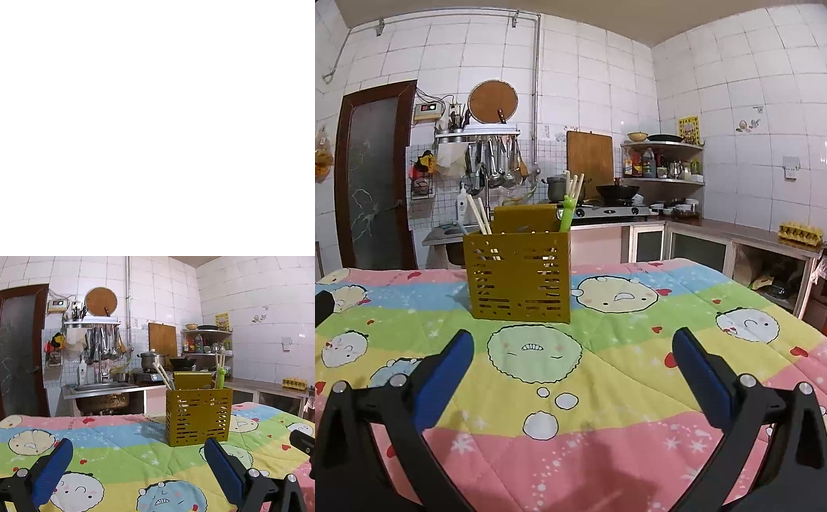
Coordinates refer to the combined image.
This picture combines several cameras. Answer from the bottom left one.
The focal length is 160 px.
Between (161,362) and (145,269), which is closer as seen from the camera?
(161,362)

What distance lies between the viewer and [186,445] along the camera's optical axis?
1.140ft

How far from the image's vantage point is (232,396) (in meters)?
1.571

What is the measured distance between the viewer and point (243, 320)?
1.866m

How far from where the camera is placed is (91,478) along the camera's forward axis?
21.3cm

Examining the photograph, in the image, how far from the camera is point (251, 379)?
1.892 metres

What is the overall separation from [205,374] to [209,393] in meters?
0.090

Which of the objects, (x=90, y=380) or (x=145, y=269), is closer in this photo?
(x=90, y=380)

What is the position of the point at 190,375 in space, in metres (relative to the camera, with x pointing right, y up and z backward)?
(0.084, 0.024, -0.410)

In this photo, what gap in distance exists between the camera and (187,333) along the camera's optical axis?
7.169 feet

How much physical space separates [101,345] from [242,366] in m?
1.801

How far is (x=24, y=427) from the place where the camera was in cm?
35.3

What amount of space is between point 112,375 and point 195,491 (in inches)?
60.96

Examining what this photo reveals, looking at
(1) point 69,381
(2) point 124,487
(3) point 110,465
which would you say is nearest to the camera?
(2) point 124,487

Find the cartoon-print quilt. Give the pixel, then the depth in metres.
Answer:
(112, 453), 0.302 metres

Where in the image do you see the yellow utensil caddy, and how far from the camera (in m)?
[198,418], 0.343 m

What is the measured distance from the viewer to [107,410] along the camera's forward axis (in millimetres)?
1185

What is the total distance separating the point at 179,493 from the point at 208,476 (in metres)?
0.064

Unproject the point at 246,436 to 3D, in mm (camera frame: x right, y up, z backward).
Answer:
(234, -131, -354)
